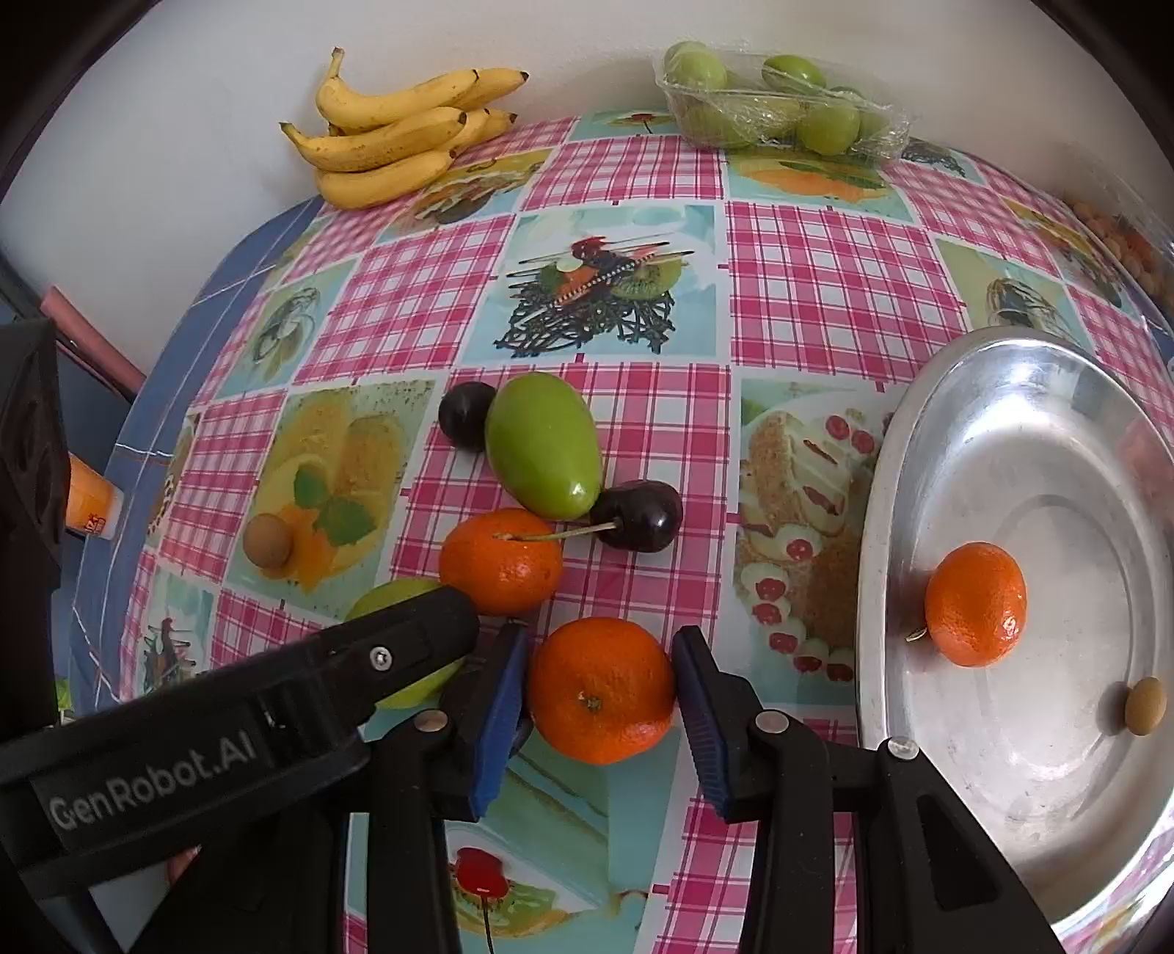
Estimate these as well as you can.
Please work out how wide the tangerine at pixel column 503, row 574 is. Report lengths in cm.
3.6 centimeters
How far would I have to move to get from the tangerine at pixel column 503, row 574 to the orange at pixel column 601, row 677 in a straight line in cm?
4.0 centimeters
